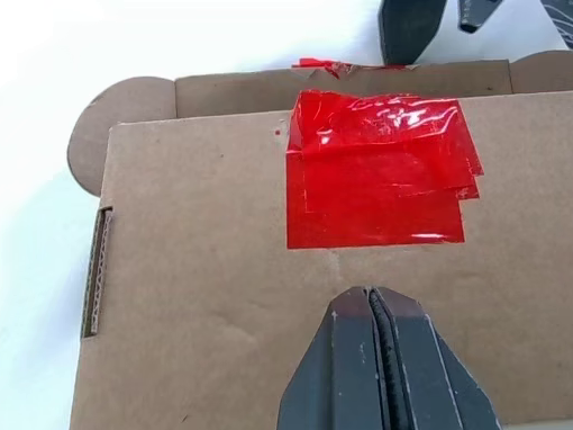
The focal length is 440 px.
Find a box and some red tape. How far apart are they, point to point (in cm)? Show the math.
Box: at (566, 301), depth ≈ 10.5 cm
Red tape: at (381, 168), depth ≈ 12.0 cm
Difference across the image ≈ 5.6 cm
Depth difference = 12.0 - 10.5 = 1.5 cm
Straight-line distance = sqrt(difference across the image^2 + depth difference^2) = sqrt(5.6^2 + 1.5^2) = 5.8 cm
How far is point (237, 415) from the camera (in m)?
0.095
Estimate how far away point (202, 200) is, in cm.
11.6
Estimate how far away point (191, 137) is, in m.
0.126
